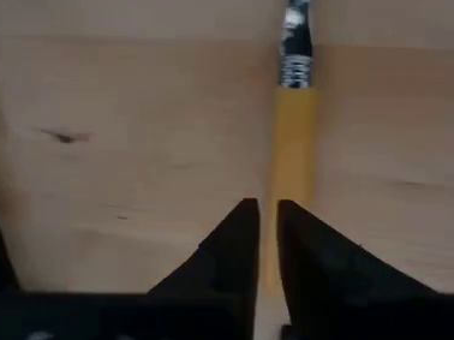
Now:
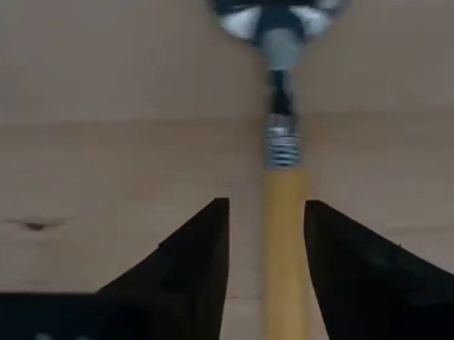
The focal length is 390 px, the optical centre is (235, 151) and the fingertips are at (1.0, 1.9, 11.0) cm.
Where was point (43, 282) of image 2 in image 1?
[69, 196]
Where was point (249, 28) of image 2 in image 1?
out of view
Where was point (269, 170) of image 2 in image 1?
[280, 89]
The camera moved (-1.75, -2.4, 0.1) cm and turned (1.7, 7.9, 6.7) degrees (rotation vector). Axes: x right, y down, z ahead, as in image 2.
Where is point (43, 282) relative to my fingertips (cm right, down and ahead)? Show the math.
In image 1: (69, 196)
Lens distortion: small
Corrected for the turn = (69, 196) rotated by (-1.7, -7.9, -6.7) degrees = (8, 235)
Disparity in y = 235 - 282 = -47 px
Pixels from centre = 235 - 151 = 84 px
Depth = (focal length * move down - pixels from centre * move ahead) / disparity = (390 * (-2.4) - 84 * 0.1) / (-47) = (-936 - 8.4) / (-47) = -944.4 / (-47) = 20.1 cm
Right of the camera ≈ -10.0 cm
Down from the camera ≈ 6.9 cm
Offset = (right, down, depth) - fingertips = (-10.0, 6.9, 20.1) - (1.0, 1.9, 11.0) = (-11.0, 5.0, 9.1) cm
If I closed now, would that point be between the fingertips? no
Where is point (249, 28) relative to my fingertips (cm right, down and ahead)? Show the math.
In image 1: out of view, so can't triangulate
Depth by eye ≈ 12.2 cm
Right of the camera = (x - centre x) * depth / focal length = (249 - 235) * 12.2 / 390 = 0.4 cm
Down from the camera = (y - centre y) * depth / focal length = (28 - 151) * 12.2 / 390 = -3.8 cm
Offset = (right, down, depth) - fingertips = (0.4, -3.8, 12.2) - (1.0, 1.9, 11.0) = (-0.6, -5.7, 1.2) cm
If I closed now, would that point be between the fingertips? no
